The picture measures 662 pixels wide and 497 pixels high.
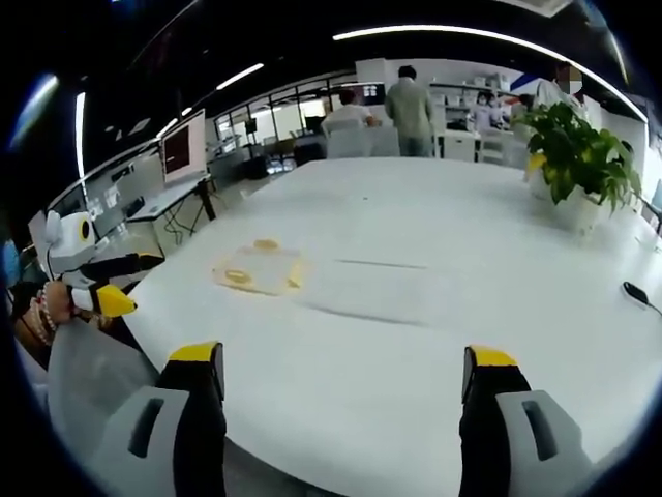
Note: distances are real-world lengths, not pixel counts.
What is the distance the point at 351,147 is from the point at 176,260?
126.7 centimetres

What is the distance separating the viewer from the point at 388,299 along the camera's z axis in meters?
0.28

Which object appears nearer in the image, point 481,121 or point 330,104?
point 481,121

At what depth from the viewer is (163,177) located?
692mm

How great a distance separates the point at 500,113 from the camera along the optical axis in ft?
9.92

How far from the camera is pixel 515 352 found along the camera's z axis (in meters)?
0.17

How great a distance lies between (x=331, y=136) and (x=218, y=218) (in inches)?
40.77

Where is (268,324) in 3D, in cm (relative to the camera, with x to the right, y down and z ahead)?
(-9.6, 9.8, 27.6)

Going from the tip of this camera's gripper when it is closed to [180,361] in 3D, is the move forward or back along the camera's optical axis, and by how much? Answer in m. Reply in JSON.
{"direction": "back", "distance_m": 0.059}

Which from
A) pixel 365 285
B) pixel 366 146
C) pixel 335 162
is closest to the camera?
pixel 365 285

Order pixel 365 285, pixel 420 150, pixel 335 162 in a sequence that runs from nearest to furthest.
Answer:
pixel 365 285, pixel 335 162, pixel 420 150

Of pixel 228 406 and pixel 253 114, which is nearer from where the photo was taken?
pixel 228 406

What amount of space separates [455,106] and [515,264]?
233.48 inches

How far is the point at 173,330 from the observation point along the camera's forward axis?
0.896ft

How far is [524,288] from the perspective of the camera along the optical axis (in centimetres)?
24.3

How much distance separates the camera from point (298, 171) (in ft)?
3.44

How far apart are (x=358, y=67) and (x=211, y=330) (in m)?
6.42

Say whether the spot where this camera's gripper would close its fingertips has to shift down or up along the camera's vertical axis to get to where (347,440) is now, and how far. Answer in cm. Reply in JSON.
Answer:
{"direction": "down", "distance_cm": 11.6}

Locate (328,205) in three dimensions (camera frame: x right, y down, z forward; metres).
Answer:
(-0.029, -0.126, 0.583)

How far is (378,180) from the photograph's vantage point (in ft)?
2.36

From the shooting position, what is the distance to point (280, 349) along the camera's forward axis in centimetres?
24.1

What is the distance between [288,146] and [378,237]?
4.87 m

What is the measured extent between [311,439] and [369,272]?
9.72 inches

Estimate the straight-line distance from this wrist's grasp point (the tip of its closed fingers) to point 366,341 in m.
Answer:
0.12

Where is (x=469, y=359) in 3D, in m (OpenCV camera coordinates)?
(0.063, 0.052, 0.083)

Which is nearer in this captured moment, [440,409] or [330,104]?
[440,409]

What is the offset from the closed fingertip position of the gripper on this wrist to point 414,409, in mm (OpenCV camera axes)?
(60, 94, 32)
